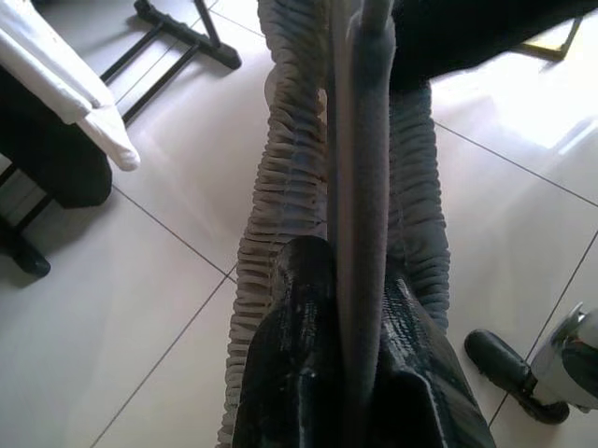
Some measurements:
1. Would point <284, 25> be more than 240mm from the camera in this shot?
No
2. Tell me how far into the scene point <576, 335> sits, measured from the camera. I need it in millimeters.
388mm
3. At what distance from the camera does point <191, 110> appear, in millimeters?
949mm
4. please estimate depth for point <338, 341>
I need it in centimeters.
6.0cm
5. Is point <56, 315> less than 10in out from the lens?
No
